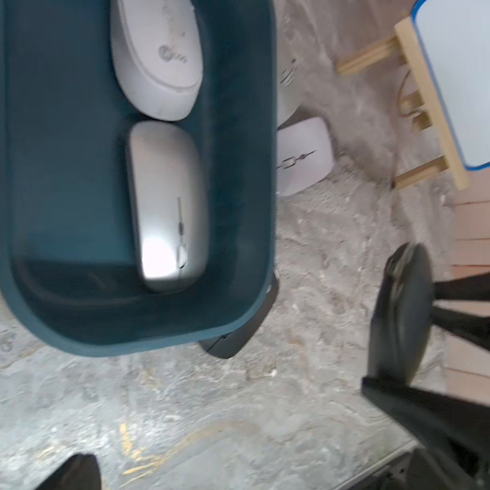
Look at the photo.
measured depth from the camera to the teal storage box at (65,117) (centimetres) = 21
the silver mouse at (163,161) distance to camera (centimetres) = 24
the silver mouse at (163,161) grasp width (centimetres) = 5
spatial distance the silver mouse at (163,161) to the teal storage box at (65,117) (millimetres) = 61
